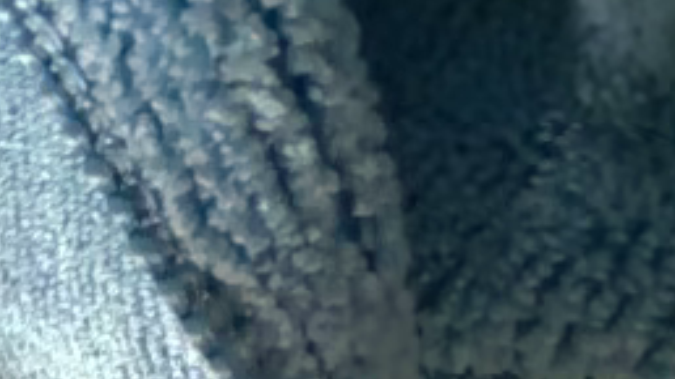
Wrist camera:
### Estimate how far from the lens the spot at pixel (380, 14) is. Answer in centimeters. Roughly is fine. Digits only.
9

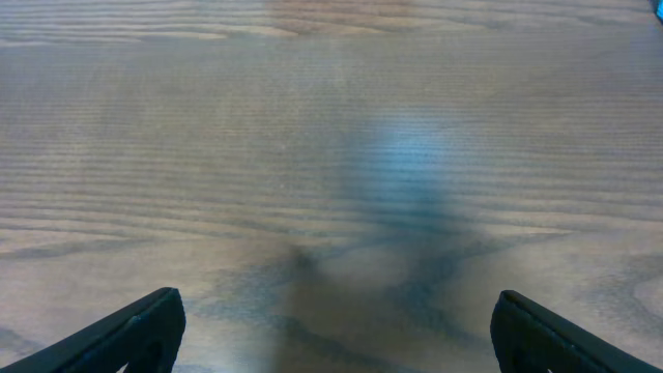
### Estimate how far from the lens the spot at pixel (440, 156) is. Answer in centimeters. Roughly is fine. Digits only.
22

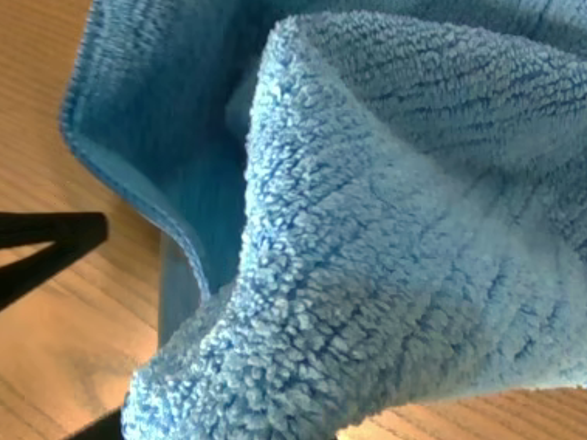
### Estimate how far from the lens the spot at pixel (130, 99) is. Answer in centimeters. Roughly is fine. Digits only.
16

